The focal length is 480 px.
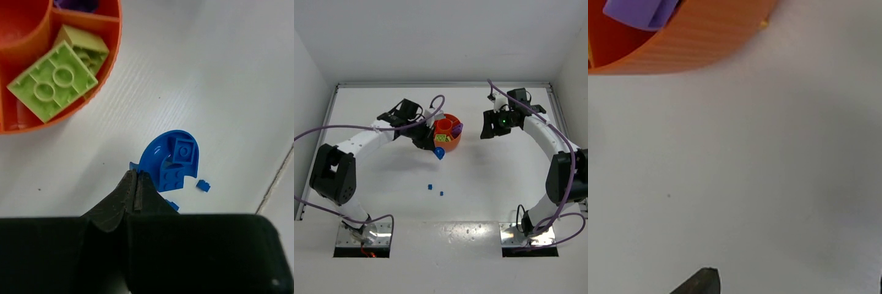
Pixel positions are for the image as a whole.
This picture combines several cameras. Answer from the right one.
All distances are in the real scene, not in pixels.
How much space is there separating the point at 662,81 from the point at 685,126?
3.1 cm

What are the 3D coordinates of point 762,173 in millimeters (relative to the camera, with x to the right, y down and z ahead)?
(17, 16, 291)

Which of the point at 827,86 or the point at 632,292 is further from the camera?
the point at 632,292

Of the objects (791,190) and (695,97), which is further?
(695,97)

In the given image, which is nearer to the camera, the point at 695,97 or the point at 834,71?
the point at 834,71

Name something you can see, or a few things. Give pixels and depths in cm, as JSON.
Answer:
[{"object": "round orange tray", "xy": [719, 14], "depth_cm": 21.4}]

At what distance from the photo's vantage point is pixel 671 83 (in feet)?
1.03

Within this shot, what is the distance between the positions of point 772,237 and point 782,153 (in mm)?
52

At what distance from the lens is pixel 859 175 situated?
263 mm

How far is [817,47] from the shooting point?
26.7cm

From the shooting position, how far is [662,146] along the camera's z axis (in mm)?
323

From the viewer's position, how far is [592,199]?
0.36 m

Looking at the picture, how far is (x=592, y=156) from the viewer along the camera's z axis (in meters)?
0.35

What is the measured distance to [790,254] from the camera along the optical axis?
0.29m

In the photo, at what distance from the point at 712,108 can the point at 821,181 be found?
0.08 meters

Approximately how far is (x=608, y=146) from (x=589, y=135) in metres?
0.02

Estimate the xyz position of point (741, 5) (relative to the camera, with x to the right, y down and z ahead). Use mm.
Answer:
(4, -62, 225)

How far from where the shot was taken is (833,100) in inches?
10.47
